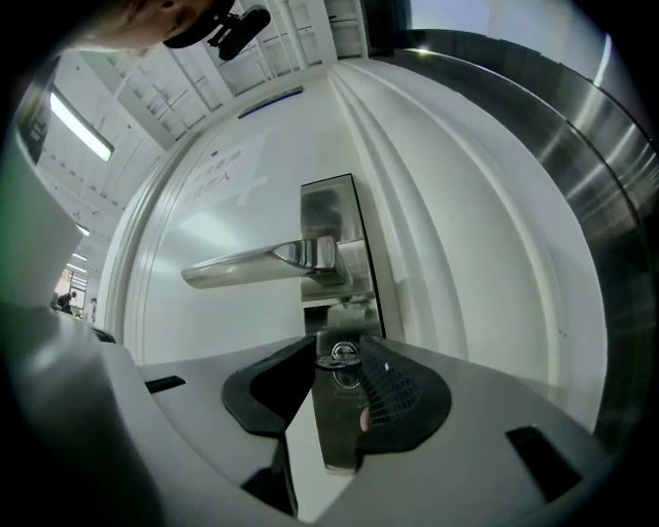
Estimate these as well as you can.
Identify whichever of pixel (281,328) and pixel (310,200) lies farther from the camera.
pixel (310,200)
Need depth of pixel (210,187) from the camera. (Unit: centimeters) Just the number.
28
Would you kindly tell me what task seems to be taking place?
The gripper seems to be working a key in a door lock.
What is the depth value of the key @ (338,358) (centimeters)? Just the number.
11
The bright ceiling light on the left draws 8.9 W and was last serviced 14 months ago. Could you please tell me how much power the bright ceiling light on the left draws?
8.9 W
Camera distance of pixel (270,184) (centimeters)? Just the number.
22
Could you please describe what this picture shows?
A fisheye view shows a gripper with black fingers at the lock of a white door, below a shiny metal lever handle, with white ceiling beams and lights in the background.
